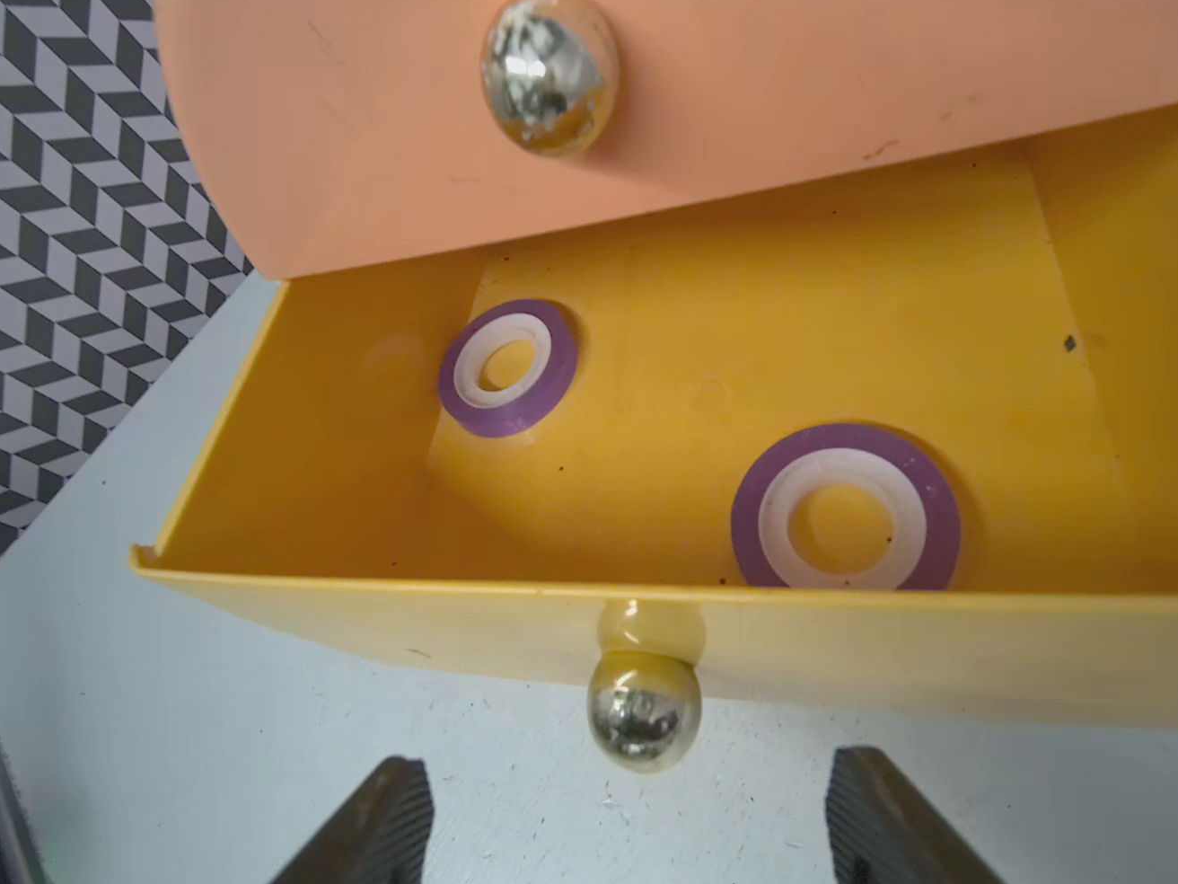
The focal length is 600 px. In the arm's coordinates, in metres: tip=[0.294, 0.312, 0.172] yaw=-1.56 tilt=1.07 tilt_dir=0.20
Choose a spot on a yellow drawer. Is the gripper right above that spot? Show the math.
Yellow drawer: at (1111, 304)
Spot straight below the gripper: (737, 812)
Offset right in the picture ≈ 0.115 m
Offset up in the picture ≈ 0.095 m
Picture right, in the arm's axes = (cos(yaw), sin(yaw)) = (cos(-1.56), sin(-1.56)) = (0.011, -1.000)
Picture up, in the arm's axes = (-sin(yaw), cos(yaw)) = (1.000, 0.011)
Move = offset right × picture right + offset up × picture up = 0.115 × (0.011, -1.000) + 0.095 × (1.000, 0.011) = (0.096, -0.114) m
Target = tip + move = (0.294, 0.312) + (0.096, -0.114) = (0.390, 0.198) m
Distance to move = √(0.096² + (-0.114)²) = 0.149 m
Lined up (within 0.02 m)? 0.149 ≥ 0.02, so no
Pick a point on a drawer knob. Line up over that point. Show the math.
Drawer knob: at (548, 61)
Spot straight below the gripper: (737, 812)
Offset right in the picture ≈ 0.009 m (as if seen from straight overhead; perspective puts the point's pixel left of the landing spot)
Offset up in the picture ≈ 0.084 m
Picture right, in the arm's axes = (cos(yaw), sin(yaw)) = (cos(-1.56), sin(-1.56)) = (0.011, -1.000)
Picture up, in the arm's axes = (-sin(yaw), cos(yaw)) = (1.000, 0.011)
Move = offset right × picture right + offset up × picture up = 0.009 × (0.011, -1.000) + 0.084 × (1.000, 0.011) = (0.084, -0.008) m
Target = tip + move = (0.294, 0.312) + (0.084, -0.008) = (0.378, 0.304) m
Distance to move = √(0.084² + (-0.008)²) = 0.084 m
Lined up before moving (within 0.02 m)? 0.084 ≥ 0.02, so no
